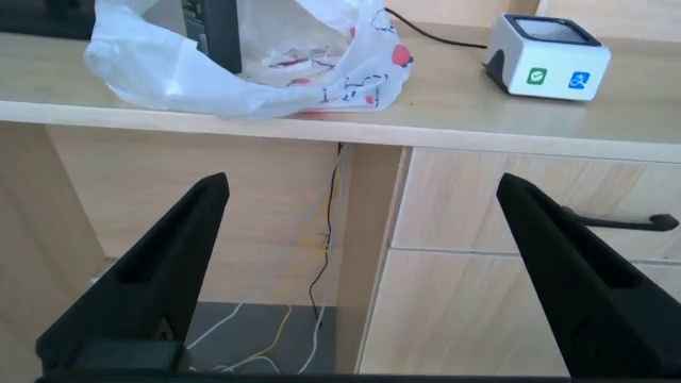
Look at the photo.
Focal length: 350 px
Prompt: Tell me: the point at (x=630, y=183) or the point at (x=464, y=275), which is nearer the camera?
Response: The point at (x=630, y=183)

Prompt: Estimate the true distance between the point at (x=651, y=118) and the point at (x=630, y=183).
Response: ~7.0 centimetres

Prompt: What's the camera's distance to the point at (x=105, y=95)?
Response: ~31.8 centimetres

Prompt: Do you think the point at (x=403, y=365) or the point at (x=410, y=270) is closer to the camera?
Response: The point at (x=410, y=270)

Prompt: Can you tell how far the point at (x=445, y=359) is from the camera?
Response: ~51.7 centimetres

